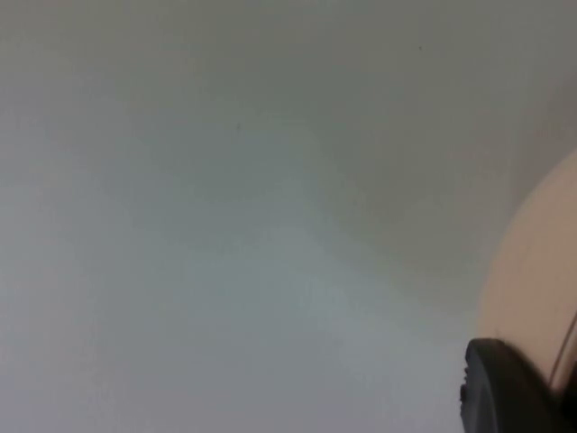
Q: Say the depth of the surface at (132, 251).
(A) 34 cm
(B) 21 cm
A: (B)
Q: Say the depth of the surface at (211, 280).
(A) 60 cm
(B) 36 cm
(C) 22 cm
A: (C)
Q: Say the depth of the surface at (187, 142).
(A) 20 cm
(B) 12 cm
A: (A)
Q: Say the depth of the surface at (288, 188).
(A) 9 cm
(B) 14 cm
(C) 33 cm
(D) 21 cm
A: (D)
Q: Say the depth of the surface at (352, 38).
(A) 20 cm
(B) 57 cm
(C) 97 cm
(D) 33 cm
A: (A)
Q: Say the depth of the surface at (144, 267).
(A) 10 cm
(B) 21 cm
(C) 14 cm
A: (B)
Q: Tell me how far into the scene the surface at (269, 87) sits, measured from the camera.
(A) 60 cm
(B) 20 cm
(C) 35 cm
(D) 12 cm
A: (B)
